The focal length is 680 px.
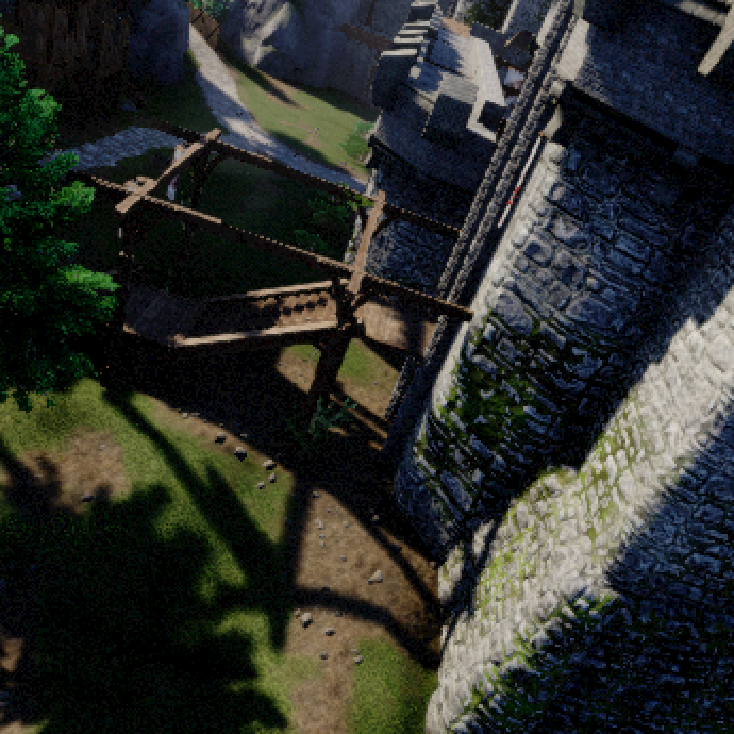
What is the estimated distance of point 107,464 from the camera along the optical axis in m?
19.8

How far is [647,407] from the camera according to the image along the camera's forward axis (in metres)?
14.5

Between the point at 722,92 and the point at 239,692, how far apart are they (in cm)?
1661

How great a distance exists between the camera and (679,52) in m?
12.7

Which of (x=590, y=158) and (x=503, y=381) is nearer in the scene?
(x=590, y=158)

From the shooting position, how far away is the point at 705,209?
13977 mm

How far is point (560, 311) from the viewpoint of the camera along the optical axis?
16.3 metres

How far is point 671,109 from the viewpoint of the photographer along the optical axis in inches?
511

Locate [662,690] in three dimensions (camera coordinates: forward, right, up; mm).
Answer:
(15182, 6763, -7280)

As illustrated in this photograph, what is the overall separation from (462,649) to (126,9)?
139 ft

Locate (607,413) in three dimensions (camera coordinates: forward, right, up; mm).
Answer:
(16396, 6003, -1113)

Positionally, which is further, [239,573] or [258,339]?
[258,339]

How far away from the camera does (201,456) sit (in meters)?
20.7

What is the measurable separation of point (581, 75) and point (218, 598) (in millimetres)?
15471

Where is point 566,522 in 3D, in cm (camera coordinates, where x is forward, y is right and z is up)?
(1592, 481, -363)

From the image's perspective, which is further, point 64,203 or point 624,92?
point 64,203

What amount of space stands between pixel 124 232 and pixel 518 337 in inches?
425

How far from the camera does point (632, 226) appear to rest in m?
14.6

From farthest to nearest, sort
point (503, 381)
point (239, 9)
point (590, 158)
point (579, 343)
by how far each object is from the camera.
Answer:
point (239, 9), point (503, 381), point (579, 343), point (590, 158)

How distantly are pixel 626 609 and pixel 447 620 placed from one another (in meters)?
6.32

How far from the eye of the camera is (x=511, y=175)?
17870 mm

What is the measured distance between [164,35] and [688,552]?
155ft

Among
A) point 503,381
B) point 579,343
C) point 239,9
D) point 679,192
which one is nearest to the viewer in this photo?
point 679,192
